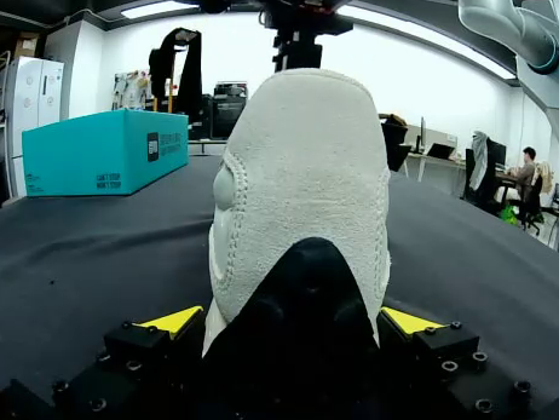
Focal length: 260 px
[request] Which is nearest the camera out of the surface at (402,131) and the surface at (248,38)?
1. the surface at (402,131) 2. the surface at (248,38)
[reply] 1
[request] Need depth of the surface at (230,24) from the camera.
1. 2.62m 2. 1.59m 3. 0.58m 4. 0.96m
[reply] 1
[request] depth of the surface at (381,26)
1. 2.54m 2. 11.21m 3. 5.34m 4. 23.54m
[reply] 1
[request] The surface at (108,92) or the surface at (166,133), farther from camera?
1. the surface at (108,92) 2. the surface at (166,133)
[reply] 1
[request] In this picture, how far from the camera is the surface at (88,228)?
1. 0.24m 2. 0.81m 3. 1.49m 4. 0.44m
[reply] 1
[request] From the surface at (88,228), how far is the surface at (230,24)?
1. 1.30m 2. 3.41m 3. 2.10m
[reply] 2
